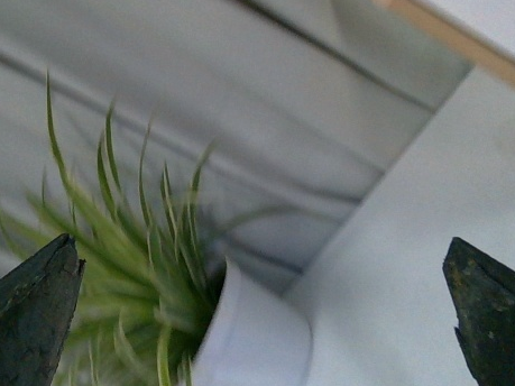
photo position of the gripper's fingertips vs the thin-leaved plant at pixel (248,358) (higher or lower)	higher
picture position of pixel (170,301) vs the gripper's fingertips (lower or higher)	lower
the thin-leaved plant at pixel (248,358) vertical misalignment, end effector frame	down: 367 mm
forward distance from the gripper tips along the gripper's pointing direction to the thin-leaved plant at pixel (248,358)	241 mm
